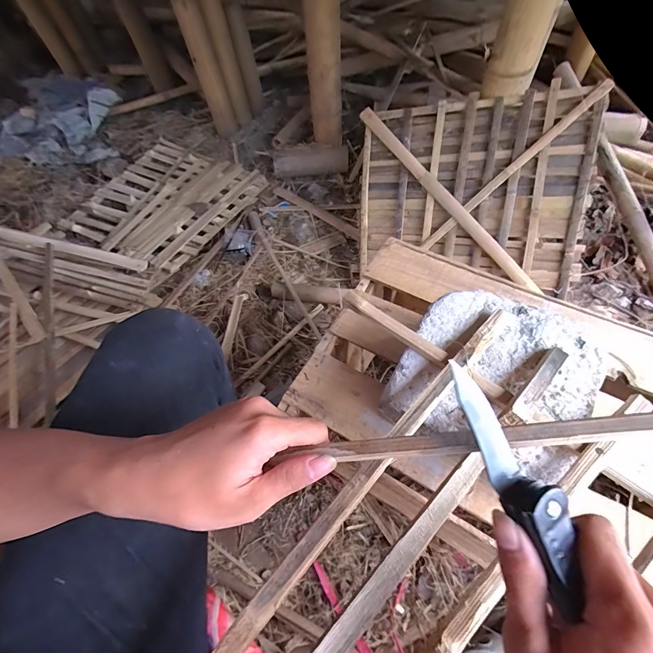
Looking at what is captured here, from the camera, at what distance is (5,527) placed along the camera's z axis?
256 mm

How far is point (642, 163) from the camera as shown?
0.958m

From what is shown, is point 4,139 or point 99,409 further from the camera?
point 4,139

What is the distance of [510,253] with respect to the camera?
0.799m

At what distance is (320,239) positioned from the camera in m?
1.089

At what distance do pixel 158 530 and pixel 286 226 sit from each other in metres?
0.960

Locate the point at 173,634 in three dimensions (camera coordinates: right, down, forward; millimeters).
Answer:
(-140, 282, 307)

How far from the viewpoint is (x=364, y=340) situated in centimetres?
51.1

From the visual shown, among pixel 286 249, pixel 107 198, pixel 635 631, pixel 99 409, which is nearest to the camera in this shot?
pixel 635 631

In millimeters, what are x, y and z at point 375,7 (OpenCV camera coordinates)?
(181, -1187, 1252)

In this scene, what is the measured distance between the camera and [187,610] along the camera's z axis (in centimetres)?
32.2

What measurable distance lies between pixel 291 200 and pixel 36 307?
77.1 cm

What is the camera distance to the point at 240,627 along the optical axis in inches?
9.75

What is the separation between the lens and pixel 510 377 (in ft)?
1.193

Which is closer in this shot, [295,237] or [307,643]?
[307,643]

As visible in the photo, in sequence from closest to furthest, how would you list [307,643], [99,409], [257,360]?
[99,409], [307,643], [257,360]

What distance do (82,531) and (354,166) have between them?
1.208 meters

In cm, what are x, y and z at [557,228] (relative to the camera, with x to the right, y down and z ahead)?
(52.3, -22.2, 76.1)

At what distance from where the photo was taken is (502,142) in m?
0.783

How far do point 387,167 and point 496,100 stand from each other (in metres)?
0.276

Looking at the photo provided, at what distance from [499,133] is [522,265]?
31.1 centimetres

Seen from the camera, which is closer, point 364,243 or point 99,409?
point 99,409

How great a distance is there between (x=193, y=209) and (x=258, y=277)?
1.156ft
